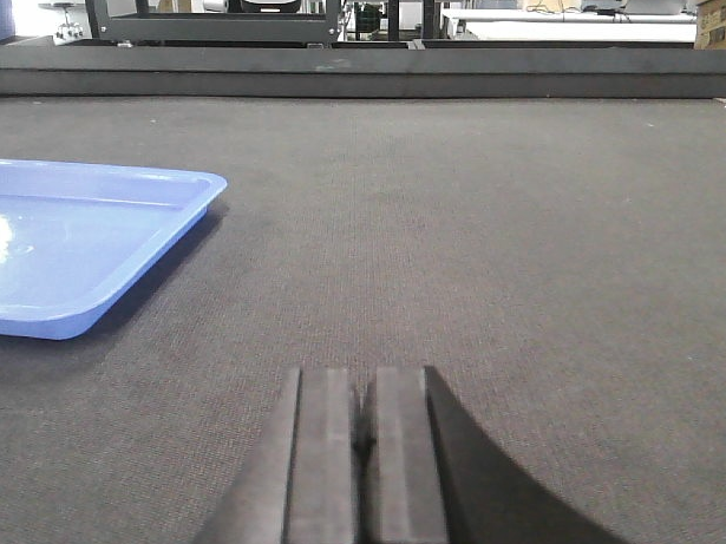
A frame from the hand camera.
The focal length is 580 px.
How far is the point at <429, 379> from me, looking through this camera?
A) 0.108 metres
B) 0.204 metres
A

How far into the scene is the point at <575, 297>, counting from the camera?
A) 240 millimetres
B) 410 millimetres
B

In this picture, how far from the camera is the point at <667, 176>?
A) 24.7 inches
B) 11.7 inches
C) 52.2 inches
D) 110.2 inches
A

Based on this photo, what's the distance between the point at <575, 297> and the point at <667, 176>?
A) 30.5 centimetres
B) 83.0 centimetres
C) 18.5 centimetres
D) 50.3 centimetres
A

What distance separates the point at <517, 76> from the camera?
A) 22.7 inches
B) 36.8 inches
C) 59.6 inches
B

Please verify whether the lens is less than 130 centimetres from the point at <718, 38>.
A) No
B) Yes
B

